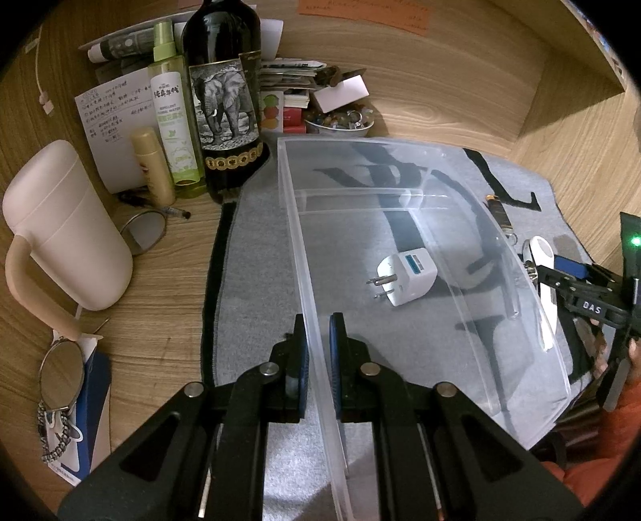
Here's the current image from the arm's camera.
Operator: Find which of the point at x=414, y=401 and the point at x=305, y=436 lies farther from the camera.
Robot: The point at x=305, y=436
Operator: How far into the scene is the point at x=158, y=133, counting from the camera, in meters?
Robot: Around 0.197 metres
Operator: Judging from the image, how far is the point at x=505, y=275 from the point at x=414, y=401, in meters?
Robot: Around 0.148 metres
